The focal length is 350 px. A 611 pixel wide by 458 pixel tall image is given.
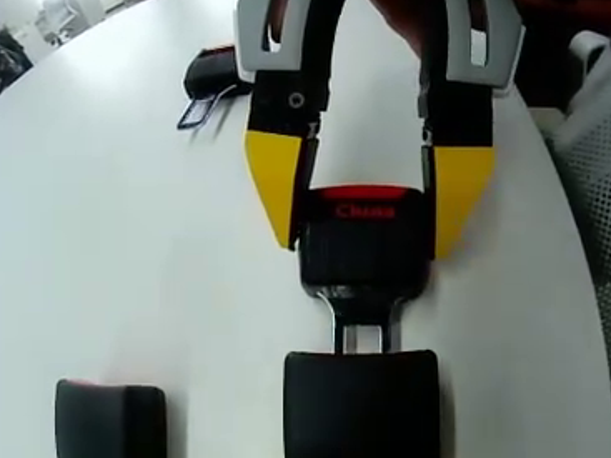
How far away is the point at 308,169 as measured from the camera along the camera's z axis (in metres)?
0.138

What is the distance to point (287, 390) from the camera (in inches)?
4.04

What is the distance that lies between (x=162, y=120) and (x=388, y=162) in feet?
0.542

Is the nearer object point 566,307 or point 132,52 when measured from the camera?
point 566,307

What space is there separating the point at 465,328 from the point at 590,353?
64 millimetres

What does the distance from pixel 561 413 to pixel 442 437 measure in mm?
56

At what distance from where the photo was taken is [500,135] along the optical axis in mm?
181

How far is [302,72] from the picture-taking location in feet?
0.384

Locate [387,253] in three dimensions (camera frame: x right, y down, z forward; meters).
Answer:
(0.031, 0.009, 0.130)

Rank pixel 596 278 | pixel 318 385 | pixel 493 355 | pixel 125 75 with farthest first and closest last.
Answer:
pixel 125 75
pixel 596 278
pixel 493 355
pixel 318 385

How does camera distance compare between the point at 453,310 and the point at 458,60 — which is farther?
the point at 453,310

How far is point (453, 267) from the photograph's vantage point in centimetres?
14.5

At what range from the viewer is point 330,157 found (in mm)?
187

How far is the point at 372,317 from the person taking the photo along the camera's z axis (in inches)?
5.20

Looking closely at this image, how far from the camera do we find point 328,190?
0.143m

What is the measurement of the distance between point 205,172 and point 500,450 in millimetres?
203

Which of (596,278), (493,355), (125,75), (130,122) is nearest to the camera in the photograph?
(493,355)

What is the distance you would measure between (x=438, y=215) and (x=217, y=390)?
0.115 metres

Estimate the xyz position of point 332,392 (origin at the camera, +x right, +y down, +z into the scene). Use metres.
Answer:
(0.007, 0.049, 0.098)

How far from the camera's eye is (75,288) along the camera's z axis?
0.583ft

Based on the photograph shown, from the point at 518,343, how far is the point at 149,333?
169 millimetres

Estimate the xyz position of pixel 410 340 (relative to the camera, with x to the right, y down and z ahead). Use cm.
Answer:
(4.2, 4.4, 13.2)

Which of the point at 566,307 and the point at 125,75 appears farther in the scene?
the point at 125,75
